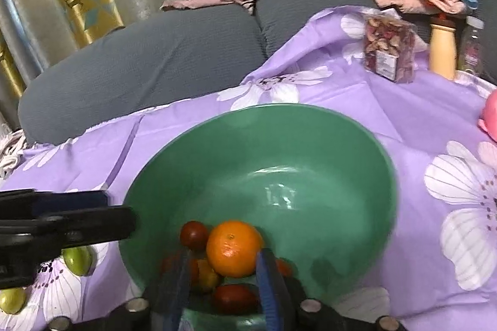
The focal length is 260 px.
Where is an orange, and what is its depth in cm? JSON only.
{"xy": [232, 248], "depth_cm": 19.0}
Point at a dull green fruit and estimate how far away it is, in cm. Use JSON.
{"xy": [77, 258], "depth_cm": 24.8}
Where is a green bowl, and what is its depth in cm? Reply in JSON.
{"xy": [301, 173], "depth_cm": 25.7}
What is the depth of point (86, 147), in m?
0.505
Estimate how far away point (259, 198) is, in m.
0.262
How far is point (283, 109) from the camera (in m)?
0.238
